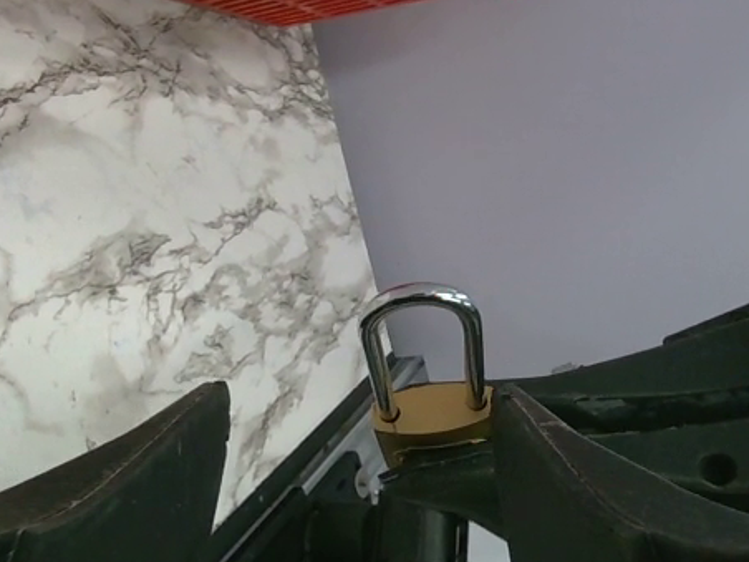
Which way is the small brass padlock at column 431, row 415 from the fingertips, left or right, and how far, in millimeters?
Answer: 17 mm to the right
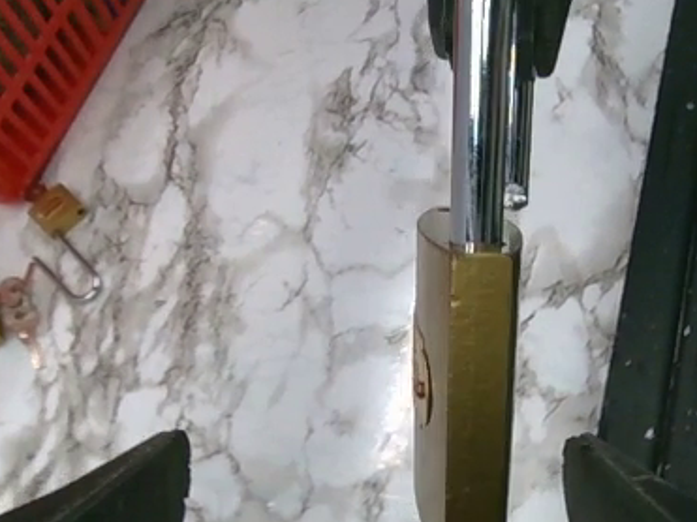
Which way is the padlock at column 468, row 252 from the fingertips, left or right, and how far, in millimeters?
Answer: 15 mm to the right
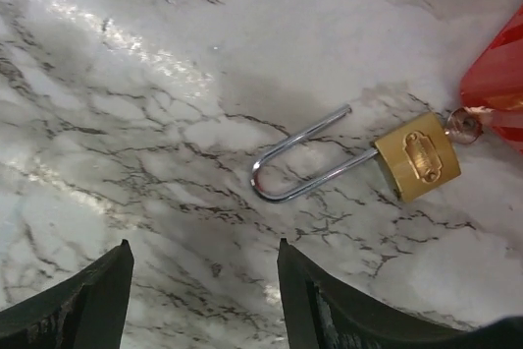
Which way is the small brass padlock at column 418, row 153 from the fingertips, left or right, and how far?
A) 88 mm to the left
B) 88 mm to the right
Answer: B) 88 mm to the right
